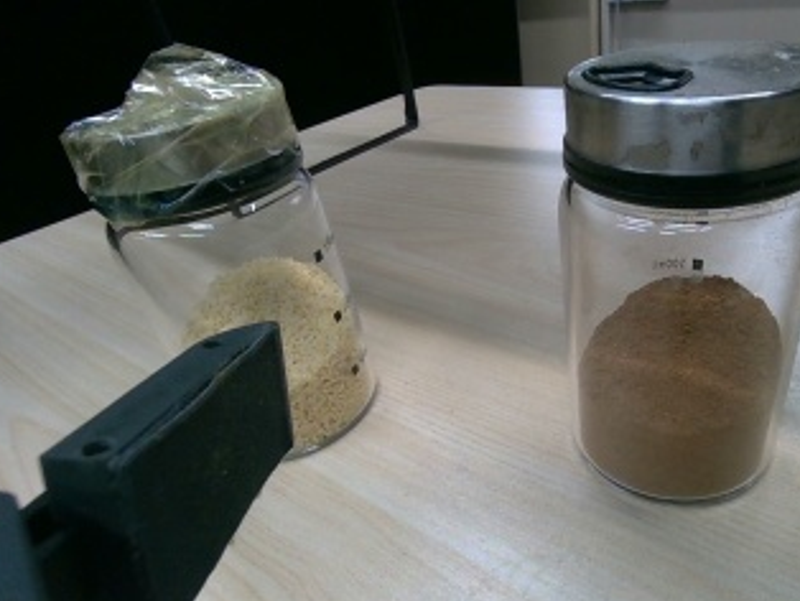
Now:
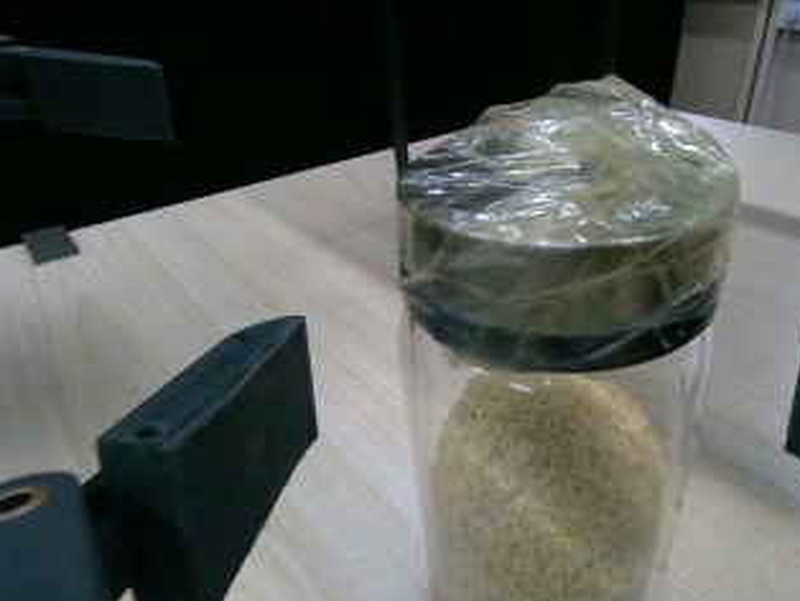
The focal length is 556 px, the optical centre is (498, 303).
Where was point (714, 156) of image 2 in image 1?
[247, 79]
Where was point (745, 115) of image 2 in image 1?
hidden
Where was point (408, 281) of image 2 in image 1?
[83, 187]
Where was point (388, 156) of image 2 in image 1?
hidden
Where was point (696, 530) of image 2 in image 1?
[413, 363]
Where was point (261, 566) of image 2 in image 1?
hidden
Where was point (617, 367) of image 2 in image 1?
[203, 206]
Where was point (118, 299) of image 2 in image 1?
out of view
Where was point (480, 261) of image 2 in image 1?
[97, 155]
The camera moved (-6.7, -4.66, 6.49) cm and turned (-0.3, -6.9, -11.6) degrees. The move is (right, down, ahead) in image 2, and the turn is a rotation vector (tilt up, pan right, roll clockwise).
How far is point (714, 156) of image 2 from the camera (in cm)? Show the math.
In image 1: (247, 79)
Lens distortion: small
With the camera's turn undone = (247, 79) rotated by (0.3, 6.9, 11.6) degrees = (370, 47)
Disparity in x = 370 − 714 = -344 px
Pixels from centre = 370 − 498 = -128 px
Depth = (focal length × move right − pixels from centre × move ahead) ÷ disparity = (556 × (-6.7) − (-128) × 6.49) ÷ (-344) = (-3725.2 − (-830.72)) ÷ (-344) = -2894.48 ÷ (-344) = 8.4 cm
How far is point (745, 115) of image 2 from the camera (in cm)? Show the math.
In image 1: hidden, so can't triangulate
Depth by eye ≈ 162.8 cm
